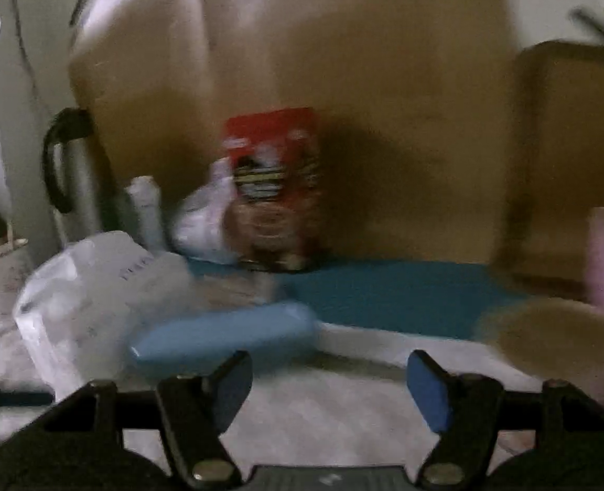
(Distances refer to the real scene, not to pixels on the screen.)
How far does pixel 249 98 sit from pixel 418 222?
0.28 metres

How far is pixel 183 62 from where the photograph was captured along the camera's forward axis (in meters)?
0.53

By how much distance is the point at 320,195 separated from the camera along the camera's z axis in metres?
0.46

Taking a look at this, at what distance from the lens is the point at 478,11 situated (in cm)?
34.5

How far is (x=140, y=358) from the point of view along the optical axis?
0.25 m

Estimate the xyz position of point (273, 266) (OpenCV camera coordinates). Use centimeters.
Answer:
(-3.3, 2.4, 44.7)

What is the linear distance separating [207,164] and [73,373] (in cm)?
40.5

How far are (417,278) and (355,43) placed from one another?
285 millimetres

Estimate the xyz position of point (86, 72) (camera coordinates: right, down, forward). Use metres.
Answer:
(-0.420, -0.336, 0.615)

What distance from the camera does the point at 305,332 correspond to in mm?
254

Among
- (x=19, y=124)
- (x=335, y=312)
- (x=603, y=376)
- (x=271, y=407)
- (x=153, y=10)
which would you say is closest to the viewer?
(x=603, y=376)

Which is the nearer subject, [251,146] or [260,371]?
[260,371]

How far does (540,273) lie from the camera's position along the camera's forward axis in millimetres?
359

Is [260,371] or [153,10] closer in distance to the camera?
[260,371]

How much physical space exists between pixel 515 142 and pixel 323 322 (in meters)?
0.29

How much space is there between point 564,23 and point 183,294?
49.9cm

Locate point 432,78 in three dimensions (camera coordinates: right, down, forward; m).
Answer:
(0.144, -0.192, 0.398)

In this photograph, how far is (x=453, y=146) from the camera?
41.4cm

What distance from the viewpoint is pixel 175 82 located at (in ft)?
1.81

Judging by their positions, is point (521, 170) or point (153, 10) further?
point (153, 10)

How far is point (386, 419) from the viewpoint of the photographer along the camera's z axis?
0.661 feet

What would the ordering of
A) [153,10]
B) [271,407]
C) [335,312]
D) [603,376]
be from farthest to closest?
1. [153,10]
2. [335,312]
3. [271,407]
4. [603,376]

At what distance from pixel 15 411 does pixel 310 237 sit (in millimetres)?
358
